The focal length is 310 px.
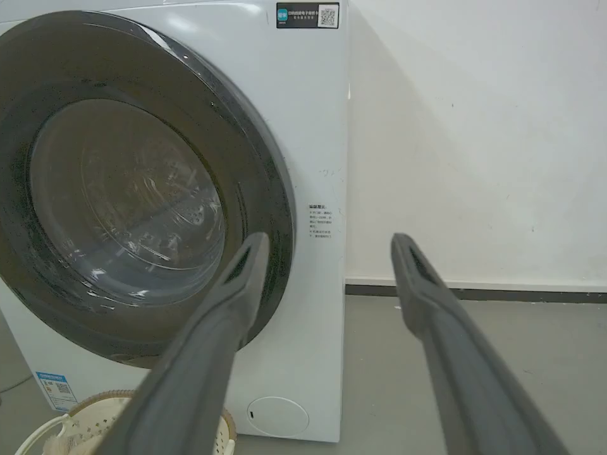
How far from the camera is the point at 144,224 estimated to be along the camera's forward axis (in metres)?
0.506

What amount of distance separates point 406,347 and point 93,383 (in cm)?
70.6

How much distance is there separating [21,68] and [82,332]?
0.383 m

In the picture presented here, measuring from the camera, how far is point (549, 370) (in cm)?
70.4

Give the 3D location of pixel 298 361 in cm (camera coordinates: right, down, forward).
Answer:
(-0.8, 21.7, 50.2)

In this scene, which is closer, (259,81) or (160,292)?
(259,81)

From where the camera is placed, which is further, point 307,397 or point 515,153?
point 515,153

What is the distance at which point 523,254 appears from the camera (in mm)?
889

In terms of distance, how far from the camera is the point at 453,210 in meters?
0.870

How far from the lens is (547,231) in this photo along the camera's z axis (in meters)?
0.852

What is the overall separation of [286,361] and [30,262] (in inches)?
16.66

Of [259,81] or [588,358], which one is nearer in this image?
[259,81]

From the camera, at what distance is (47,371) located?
608mm

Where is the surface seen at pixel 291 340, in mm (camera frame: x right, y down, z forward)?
(-19, 176, 486)

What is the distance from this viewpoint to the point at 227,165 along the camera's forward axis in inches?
14.55

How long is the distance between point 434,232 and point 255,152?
2.355 feet

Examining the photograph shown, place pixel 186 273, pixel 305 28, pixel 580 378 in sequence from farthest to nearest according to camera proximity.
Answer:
pixel 580 378 > pixel 186 273 > pixel 305 28

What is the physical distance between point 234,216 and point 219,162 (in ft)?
0.229

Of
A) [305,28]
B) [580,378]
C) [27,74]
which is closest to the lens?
[305,28]

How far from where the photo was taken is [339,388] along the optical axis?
1.685ft

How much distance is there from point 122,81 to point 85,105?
9.4 centimetres

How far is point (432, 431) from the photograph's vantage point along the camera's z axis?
0.592 meters

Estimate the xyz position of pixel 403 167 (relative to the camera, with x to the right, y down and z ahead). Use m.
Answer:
(0.276, -0.166, 0.844)
